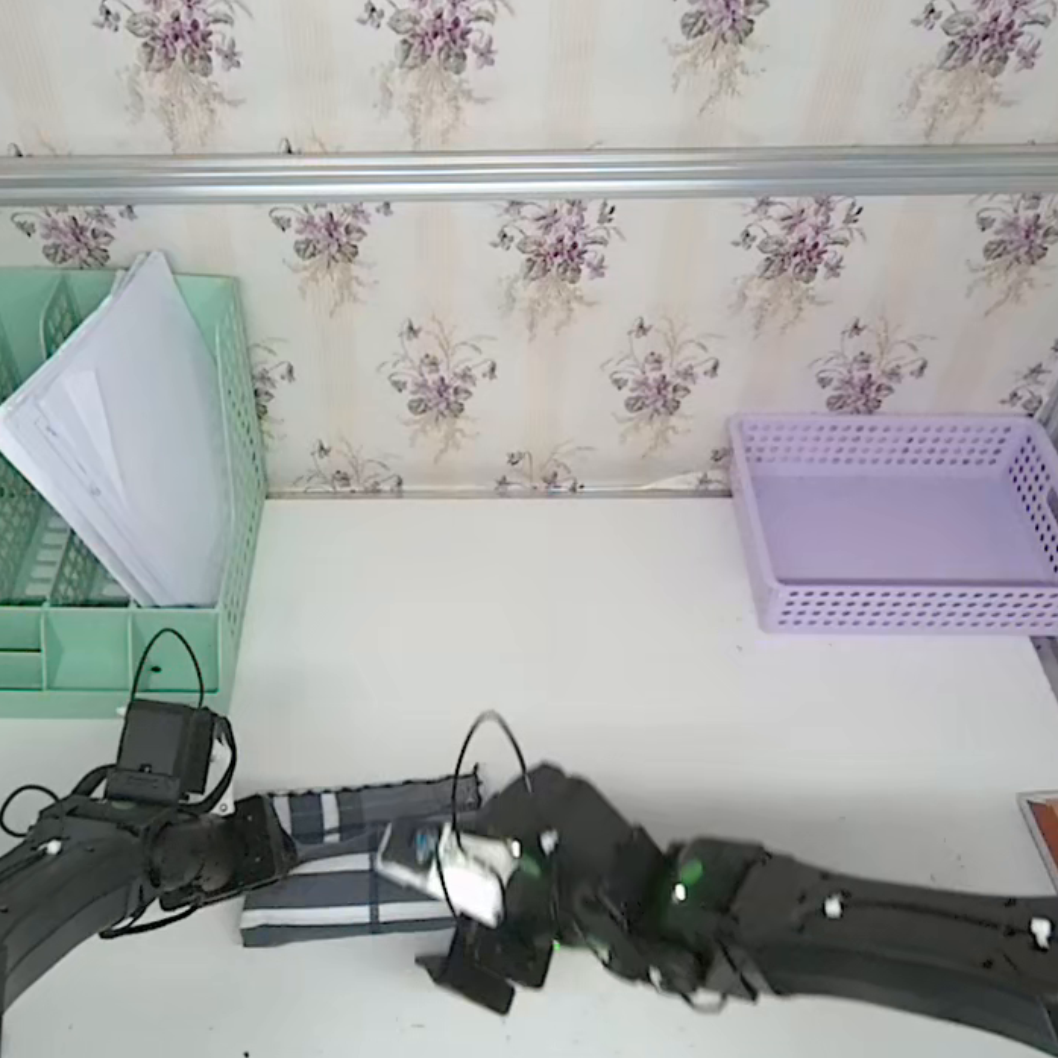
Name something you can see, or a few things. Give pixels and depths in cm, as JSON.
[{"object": "white paper sheets", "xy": [116, 422], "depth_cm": 97.0}, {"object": "purple plastic basket", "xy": [852, 522], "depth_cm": 123.5}]
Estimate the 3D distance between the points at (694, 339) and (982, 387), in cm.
32.1
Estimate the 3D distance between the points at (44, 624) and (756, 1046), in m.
0.710
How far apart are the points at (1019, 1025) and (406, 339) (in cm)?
84.6
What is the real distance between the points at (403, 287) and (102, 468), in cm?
34.0
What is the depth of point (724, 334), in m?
1.138
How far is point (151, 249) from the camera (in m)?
1.026
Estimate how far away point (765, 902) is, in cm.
58.9
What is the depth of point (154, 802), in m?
0.731
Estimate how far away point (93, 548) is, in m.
0.991
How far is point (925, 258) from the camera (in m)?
1.070
